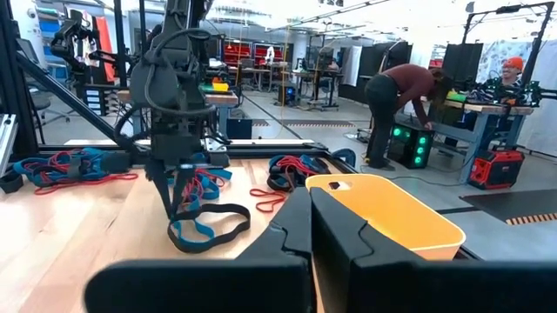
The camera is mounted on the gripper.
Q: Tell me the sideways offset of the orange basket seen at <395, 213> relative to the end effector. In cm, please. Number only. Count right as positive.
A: +17.3
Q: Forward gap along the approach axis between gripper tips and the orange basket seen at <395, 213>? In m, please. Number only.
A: 0.285
